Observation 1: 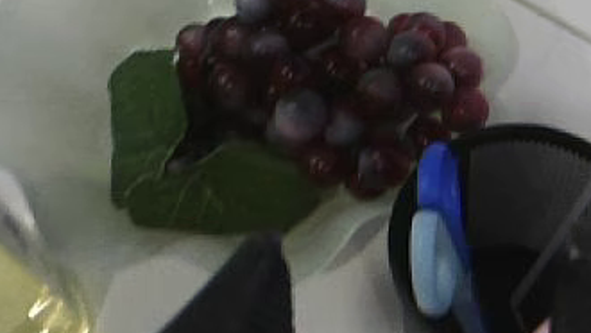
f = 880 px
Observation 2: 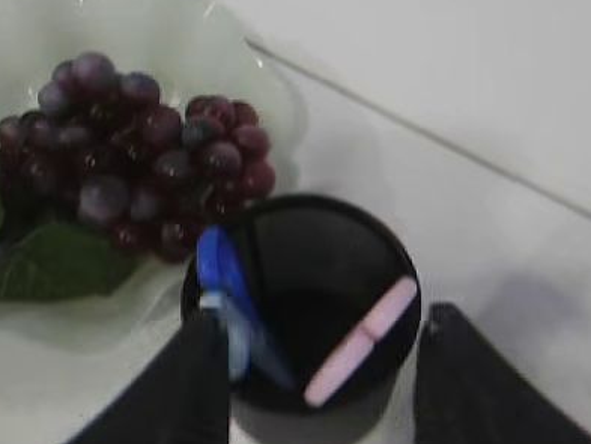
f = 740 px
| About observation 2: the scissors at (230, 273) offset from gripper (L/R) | left: 0.028 meters |
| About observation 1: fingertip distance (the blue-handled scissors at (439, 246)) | 0.122 meters |
